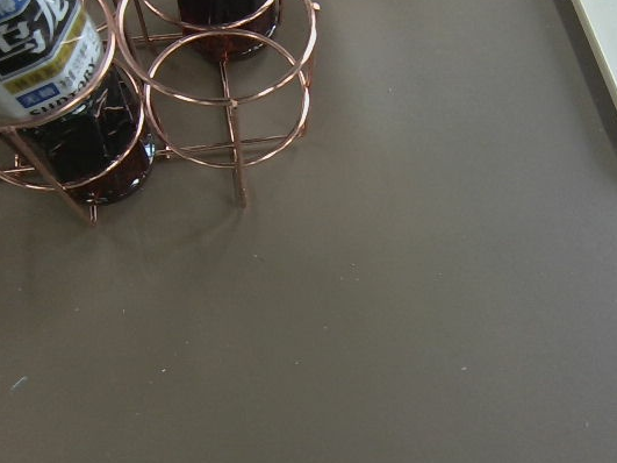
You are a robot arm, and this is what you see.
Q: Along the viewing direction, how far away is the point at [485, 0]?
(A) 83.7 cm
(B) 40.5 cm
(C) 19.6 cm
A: B
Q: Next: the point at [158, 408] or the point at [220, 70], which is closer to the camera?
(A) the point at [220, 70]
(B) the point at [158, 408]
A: B
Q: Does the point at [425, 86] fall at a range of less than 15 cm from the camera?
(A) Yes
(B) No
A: B
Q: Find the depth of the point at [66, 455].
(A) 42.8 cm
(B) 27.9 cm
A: B
